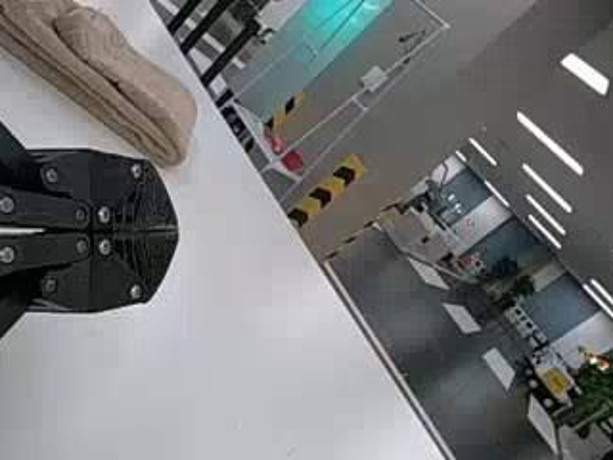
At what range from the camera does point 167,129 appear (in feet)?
1.466

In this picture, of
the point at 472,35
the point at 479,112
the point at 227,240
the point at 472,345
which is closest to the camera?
the point at 227,240

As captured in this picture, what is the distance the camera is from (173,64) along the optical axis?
0.761 metres

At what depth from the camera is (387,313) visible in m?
3.918

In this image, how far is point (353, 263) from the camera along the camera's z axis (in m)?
4.127

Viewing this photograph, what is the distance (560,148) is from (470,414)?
3.958 m

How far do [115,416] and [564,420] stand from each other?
8801 mm

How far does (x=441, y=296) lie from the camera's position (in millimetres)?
7080

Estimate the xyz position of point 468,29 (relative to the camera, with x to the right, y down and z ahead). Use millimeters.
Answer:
(862, -1068, 2178)

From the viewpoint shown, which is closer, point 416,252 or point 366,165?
point 366,165

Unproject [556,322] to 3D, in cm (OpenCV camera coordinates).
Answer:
(587.4, 218.5, 958.4)

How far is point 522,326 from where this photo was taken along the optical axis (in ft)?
32.598

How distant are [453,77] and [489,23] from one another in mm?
323

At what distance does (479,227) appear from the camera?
941.3 centimetres

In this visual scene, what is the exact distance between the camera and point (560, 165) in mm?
6250

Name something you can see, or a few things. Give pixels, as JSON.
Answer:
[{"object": "towel", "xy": [110, 81]}]

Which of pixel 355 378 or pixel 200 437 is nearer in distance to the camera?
pixel 200 437

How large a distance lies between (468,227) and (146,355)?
32.596ft
